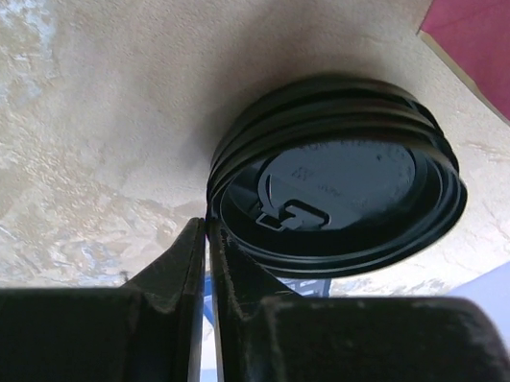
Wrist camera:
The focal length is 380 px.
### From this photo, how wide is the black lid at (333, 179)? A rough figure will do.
3in

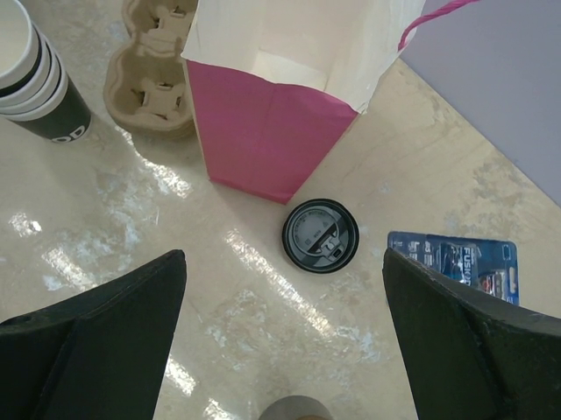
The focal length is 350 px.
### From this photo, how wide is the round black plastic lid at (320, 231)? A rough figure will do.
4in

